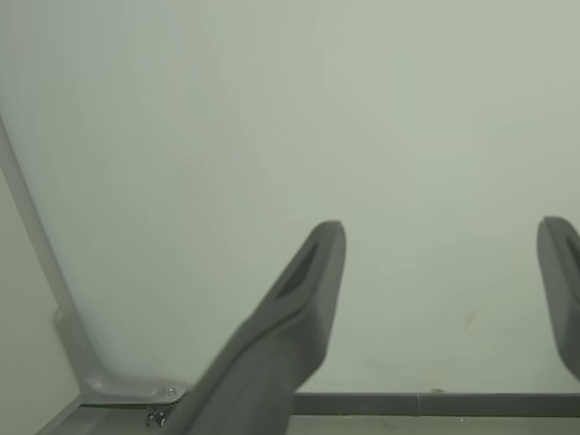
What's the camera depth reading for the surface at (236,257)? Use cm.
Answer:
Approx. 86cm
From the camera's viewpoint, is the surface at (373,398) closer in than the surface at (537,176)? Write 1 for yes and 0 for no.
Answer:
0
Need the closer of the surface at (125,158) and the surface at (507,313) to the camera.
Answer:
The surface at (507,313)
